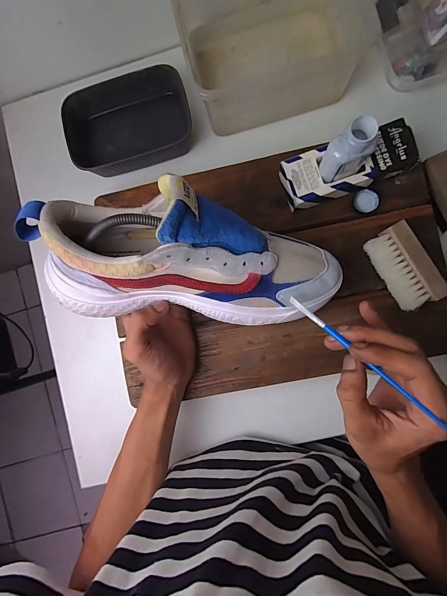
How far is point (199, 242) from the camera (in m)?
0.223
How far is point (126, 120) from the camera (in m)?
0.392
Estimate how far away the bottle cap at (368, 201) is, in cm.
35.8
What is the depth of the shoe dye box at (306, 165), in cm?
35.0
